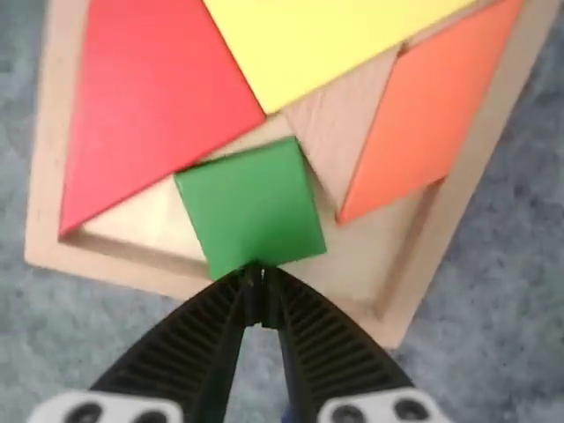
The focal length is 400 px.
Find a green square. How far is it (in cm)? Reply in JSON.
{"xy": [249, 203], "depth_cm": 11.5}
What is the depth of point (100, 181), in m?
0.114
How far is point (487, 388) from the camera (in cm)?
14.8
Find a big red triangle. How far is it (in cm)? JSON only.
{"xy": [165, 97], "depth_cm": 10.6}
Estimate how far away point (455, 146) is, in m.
0.111
